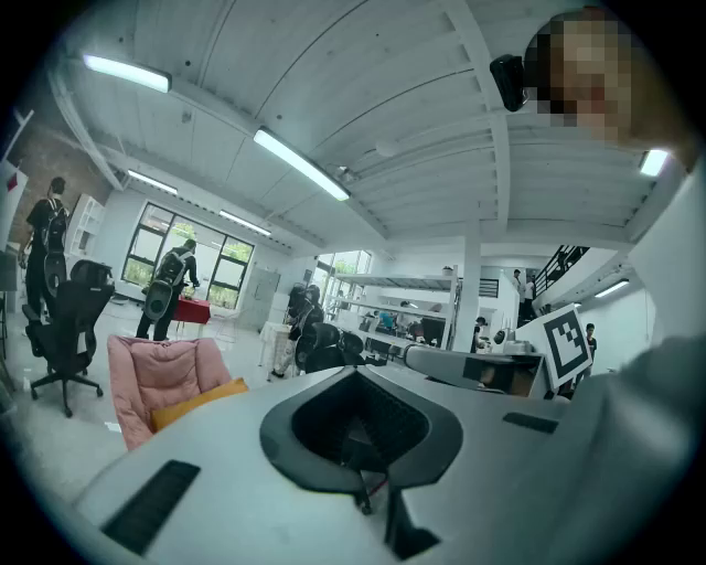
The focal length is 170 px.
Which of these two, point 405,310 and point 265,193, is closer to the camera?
point 405,310

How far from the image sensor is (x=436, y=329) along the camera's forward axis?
2.353 meters

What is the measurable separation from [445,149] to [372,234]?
2.187 meters

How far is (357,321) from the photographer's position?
2723 millimetres

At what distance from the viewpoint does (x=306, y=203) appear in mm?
2750

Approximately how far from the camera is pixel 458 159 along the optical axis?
1.297 metres

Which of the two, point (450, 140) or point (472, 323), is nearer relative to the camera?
point (450, 140)

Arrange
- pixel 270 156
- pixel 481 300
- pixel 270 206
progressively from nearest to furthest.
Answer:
pixel 270 156, pixel 270 206, pixel 481 300

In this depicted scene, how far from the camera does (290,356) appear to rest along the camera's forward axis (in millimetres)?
2236

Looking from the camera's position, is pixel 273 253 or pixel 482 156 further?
pixel 273 253

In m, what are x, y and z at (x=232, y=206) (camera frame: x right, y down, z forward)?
(-2.820, -1.799, 3.192)

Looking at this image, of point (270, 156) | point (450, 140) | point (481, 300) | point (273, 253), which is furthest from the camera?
point (481, 300)

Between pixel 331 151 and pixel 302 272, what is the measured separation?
4697 millimetres

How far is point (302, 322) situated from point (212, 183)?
3.130 meters

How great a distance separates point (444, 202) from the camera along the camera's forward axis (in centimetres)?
197.8

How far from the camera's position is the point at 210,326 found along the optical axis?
3.393m

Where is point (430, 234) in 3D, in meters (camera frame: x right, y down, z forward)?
(1.284, -0.816, 2.550)

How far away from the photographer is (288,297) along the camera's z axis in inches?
205.91

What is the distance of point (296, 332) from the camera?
7.014 feet

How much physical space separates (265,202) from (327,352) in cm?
314.3

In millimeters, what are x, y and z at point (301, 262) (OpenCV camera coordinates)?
(-1861, -787, 5865)

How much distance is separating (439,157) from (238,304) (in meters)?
5.842

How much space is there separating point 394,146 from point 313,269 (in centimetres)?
525.6
